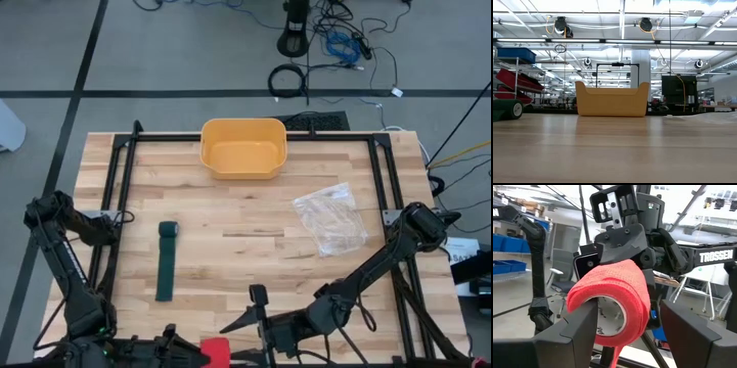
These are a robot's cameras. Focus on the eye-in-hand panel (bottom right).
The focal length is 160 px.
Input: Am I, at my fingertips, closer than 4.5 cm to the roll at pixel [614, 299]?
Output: Yep
